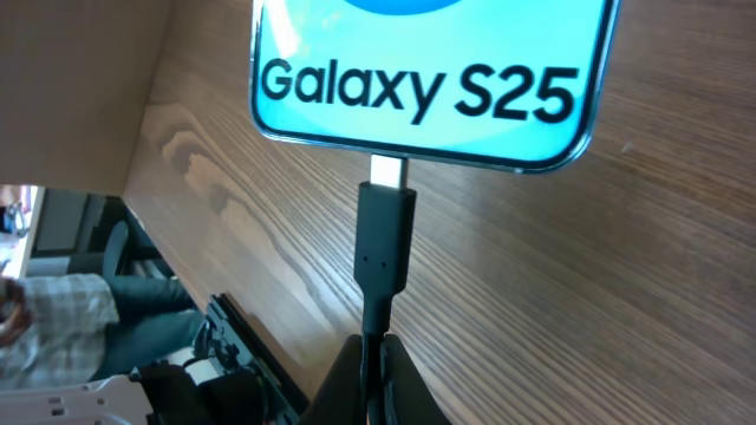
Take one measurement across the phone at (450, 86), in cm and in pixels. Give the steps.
Physical size ≈ 7.0 cm
Edges: (251, 86), (601, 86)
Size in pixels = 601 − 251 = 350 px
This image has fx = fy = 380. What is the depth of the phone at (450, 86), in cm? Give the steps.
Distance = focal length × physical size / size in pixels = 380 × 7.0 / 350 = 7.6 cm
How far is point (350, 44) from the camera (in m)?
0.08
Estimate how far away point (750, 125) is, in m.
0.22
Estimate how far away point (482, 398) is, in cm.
30.4
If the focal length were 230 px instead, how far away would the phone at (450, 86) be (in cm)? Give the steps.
Distance = focal length × physical size / size in pixels = 230 × 7.0 / 350 = 4.6 cm
